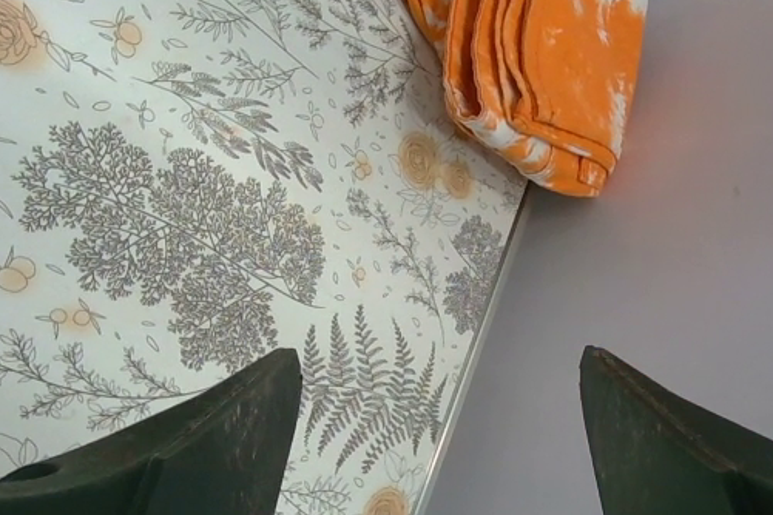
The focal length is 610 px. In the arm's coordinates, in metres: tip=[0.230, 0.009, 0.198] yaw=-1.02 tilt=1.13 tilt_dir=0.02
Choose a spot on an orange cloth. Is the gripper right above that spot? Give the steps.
Orange cloth: at (545, 45)
Where the gripper would land: (138, 329)
Offset right in the picture ~ 0.238 m
Offset up in the picture ~ 0.188 m
Picture right, in the arm's axes = (cos(yaw), sin(yaw)) = (cos(-1.02), sin(-1.02)) = (0.523, -0.852)
Picture up, in the arm's axes = (-sin(yaw), cos(yaw)) = (0.852, 0.523)
Move = offset right * picture right + offset up * picture up = 0.238 * (0.523, -0.852) + 0.188 * (0.852, 0.523) = (0.285, -0.104) m
New position = tip + move = (0.230, 0.009) + (0.285, -0.104) = (0.515, -0.095) m
Length of the move = sqrt(0.285**2 + (-0.104)**2) = 0.303 m
Lined up (within 0.02 m)? 0.303 >= 0.02, so no
